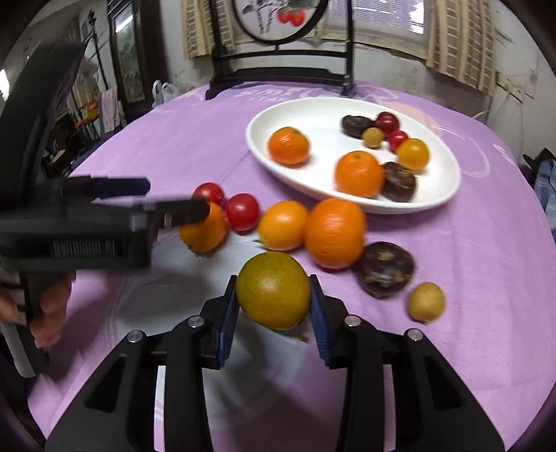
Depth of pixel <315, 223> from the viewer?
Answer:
13.1 centimetres
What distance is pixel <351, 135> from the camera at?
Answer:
25.6 centimetres
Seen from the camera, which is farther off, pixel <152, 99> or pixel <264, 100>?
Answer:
pixel <152, 99>
